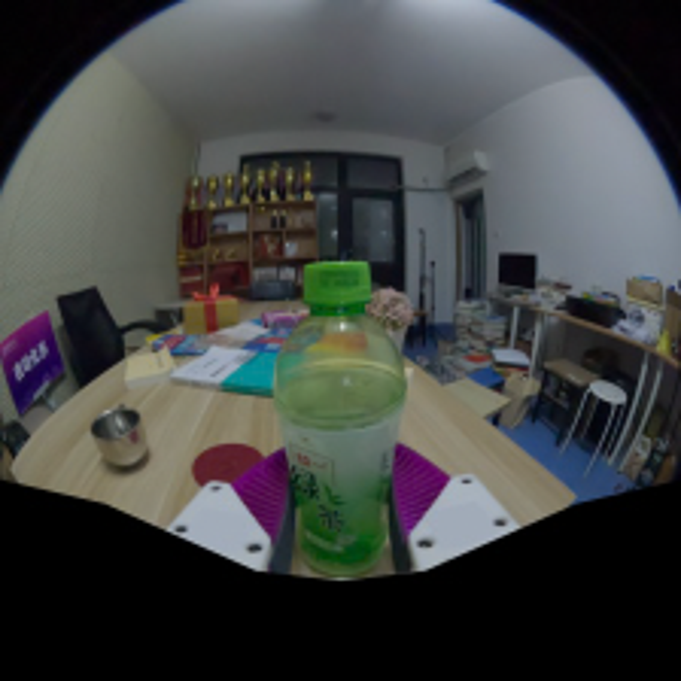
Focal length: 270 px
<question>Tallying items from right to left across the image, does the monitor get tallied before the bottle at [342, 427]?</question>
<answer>yes</answer>
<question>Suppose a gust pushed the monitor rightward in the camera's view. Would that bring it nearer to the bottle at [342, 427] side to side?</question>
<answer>no</answer>
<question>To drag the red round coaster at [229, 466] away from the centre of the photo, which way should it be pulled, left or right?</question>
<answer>left</answer>
